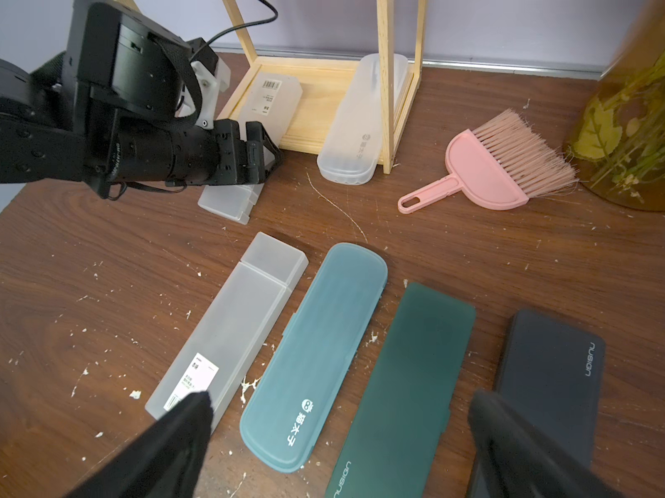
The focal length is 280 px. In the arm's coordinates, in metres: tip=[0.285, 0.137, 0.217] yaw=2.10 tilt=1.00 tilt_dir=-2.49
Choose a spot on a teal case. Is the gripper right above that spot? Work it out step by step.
Teal case: at (287, 408)
Going straight down, the gripper lands at: (369, 418)
Error right in the picture ~ -0.078 m
Error up in the picture ~ 0.006 m
Picture right, in the arm's axes = (cos(yaw), sin(yaw)) = (cos(2.10), sin(2.10)) = (-0.505, 0.863)
Picture up, in the arm's axes = (-sin(yaw), cos(yaw)) = (-0.863, -0.505)
Move = error right * picture right + error up * picture up = -0.078 * (-0.505, 0.863) + 0.006 * (-0.863, -0.505) = (0.034, -0.070) m
Target = tip + move = (0.285, 0.137) + (0.034, -0.070) = (0.319, 0.067) m
Distance to move = sqrt(0.034**2 + (-0.070)**2) = 0.078 m
Lined up (within 0.02 m)? 0.078 >= 0.02, so no
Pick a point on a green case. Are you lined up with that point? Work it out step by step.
Green case: at (401, 419)
Going straight down, the gripper lands at: (369, 418)
Error right in the picture ~ 0.029 m
Error up in the picture ~ -0.001 m
Picture right, in the arm's axes = (cos(yaw), sin(yaw)) = (cos(2.10), sin(2.10)) = (-0.505, 0.863)
Picture up, in the arm's axes = (-sin(yaw), cos(yaw)) = (-0.863, -0.505)
Move = error right * picture right + error up * picture up = 0.029 * (-0.505, 0.863) + (-0.001) * (-0.863, -0.505) = (-0.014, 0.026) m
Target = tip + move = (0.285, 0.137) + (-0.014, 0.026) = (0.271, 0.163) m
Distance to move = sqrt((-0.014)**2 + 0.026**2) = 0.030 m
Lined up (within 0.02 m)? 0.030 >= 0.02, so no
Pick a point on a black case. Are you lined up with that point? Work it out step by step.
Black case: at (548, 381)
Going straight down, the gripper lands at: (369, 418)
Error right in the picture ~ 0.152 m
Error up in the picture ~ 0.027 m
Picture right, in the arm's axes = (cos(yaw), sin(yaw)) = (cos(2.10), sin(2.10)) = (-0.505, 0.863)
Picture up, in the arm's axes = (-sin(yaw), cos(yaw)) = (-0.863, -0.505)
Move = error right * picture right + error up * picture up = 0.152 * (-0.505, 0.863) + 0.027 * (-0.863, -0.505) = (-0.100, 0.118) m
Target = tip + move = (0.285, 0.137) + (-0.100, 0.118) = (0.185, 0.255) m
Distance to move = sqrt((-0.100)**2 + 0.118**2) = 0.155 m
Lined up (within 0.02 m)? 0.155 >= 0.02, so no
